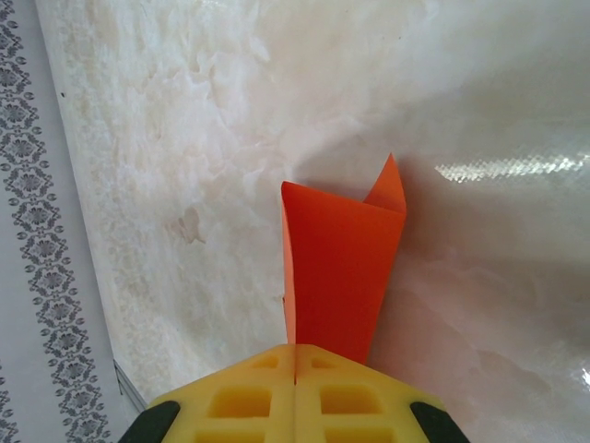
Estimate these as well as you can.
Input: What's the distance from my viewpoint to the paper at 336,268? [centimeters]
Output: 11.8
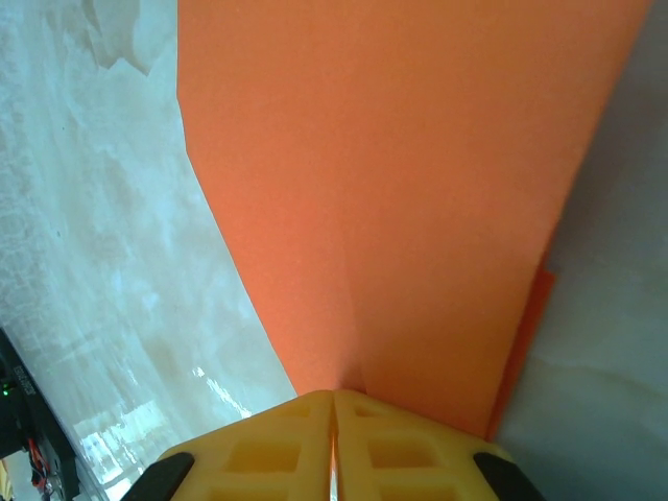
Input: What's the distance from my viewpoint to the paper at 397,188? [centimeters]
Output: 7.0
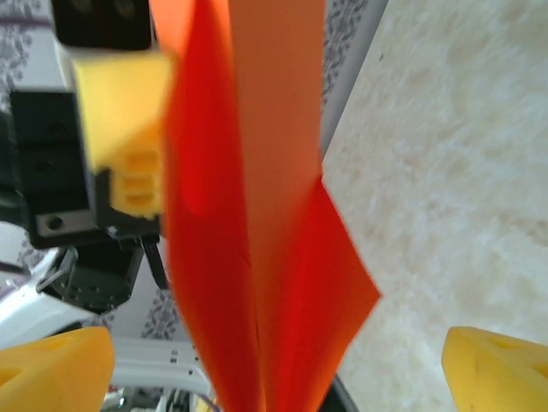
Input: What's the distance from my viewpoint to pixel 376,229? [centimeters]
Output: 50.2
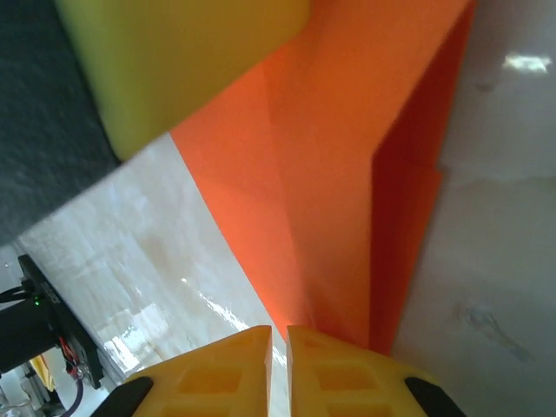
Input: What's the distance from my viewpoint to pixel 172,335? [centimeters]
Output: 17.6
